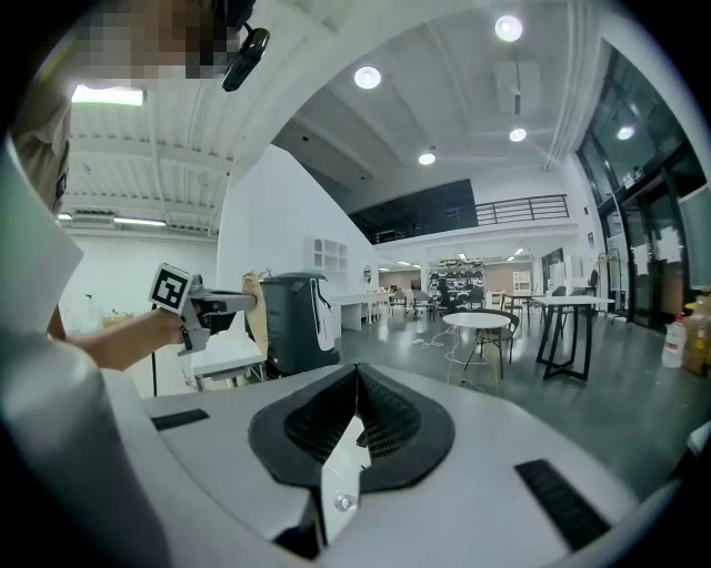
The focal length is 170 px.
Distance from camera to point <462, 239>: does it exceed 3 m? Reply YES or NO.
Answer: YES
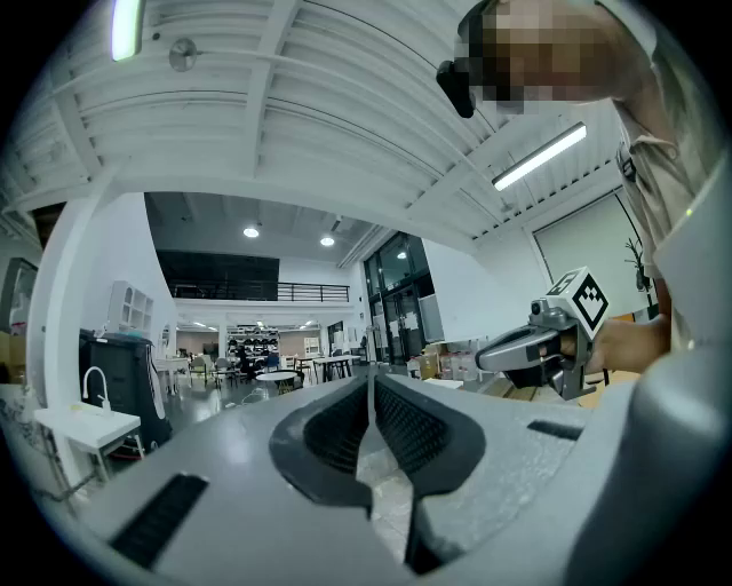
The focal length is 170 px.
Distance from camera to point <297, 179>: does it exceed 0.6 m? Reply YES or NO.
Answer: YES
